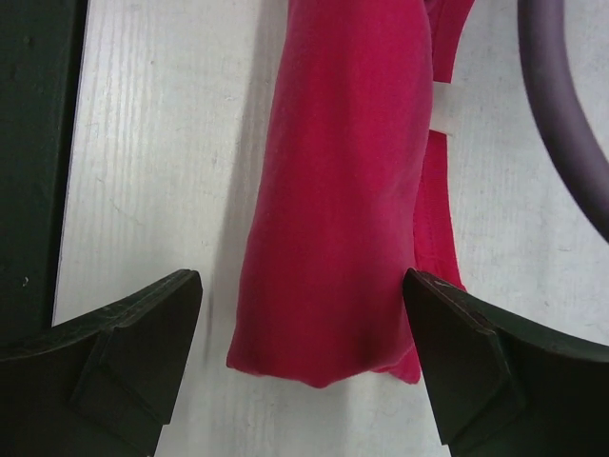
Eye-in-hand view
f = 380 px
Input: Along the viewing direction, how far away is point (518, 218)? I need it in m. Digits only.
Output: 0.222
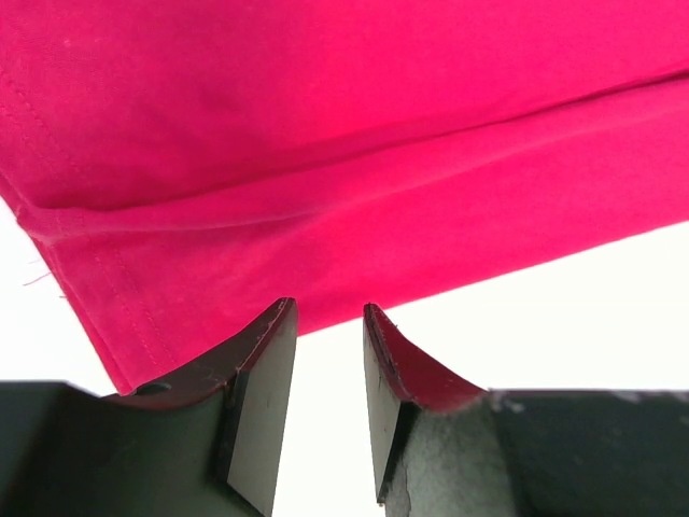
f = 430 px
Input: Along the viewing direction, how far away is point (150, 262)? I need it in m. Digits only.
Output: 0.180
